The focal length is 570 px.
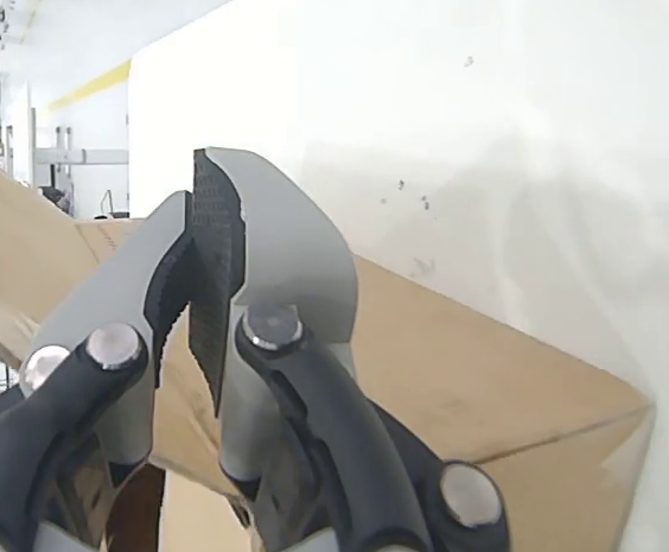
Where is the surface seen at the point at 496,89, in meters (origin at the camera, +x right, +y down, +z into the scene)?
(0.069, -0.081, 0.258)

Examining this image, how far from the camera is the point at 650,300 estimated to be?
8.67 inches

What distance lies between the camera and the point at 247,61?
0.451 m

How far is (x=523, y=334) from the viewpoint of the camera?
26.2cm

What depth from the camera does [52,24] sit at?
4.463 m

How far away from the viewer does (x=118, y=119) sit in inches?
120.32

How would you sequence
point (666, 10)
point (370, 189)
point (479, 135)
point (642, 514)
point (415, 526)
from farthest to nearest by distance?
point (370, 189)
point (479, 135)
point (642, 514)
point (666, 10)
point (415, 526)

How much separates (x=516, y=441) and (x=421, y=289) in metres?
0.126

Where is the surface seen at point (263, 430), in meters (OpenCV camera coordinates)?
(-0.012, 0.024, 0.091)

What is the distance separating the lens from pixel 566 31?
8.94 inches

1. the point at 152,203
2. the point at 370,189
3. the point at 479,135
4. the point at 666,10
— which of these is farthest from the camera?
the point at 152,203

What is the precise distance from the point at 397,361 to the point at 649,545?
11.2cm

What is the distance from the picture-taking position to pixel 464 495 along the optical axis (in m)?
0.078

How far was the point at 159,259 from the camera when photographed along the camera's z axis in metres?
0.102

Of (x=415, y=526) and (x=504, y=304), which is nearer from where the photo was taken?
(x=415, y=526)

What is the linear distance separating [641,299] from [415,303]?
8.9cm

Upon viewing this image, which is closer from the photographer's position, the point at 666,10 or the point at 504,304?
the point at 666,10

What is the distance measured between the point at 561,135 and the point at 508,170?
1.13 inches

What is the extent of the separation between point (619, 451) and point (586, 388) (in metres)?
0.021

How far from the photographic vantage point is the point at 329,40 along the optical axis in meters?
0.353

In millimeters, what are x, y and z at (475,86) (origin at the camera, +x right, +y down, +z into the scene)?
(62, -86, 268)

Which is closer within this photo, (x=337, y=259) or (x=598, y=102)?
(x=337, y=259)

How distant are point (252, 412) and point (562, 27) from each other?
0.207 meters
